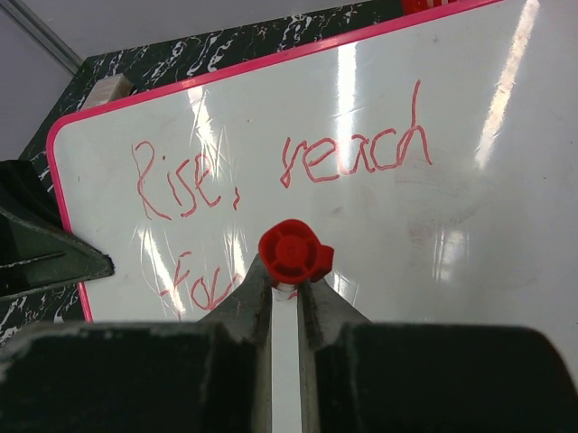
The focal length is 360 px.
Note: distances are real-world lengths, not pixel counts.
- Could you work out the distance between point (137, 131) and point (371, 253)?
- Approximately 0.177 metres.
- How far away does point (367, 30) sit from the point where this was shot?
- Approximately 0.195 metres.
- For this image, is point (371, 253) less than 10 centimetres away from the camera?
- No.
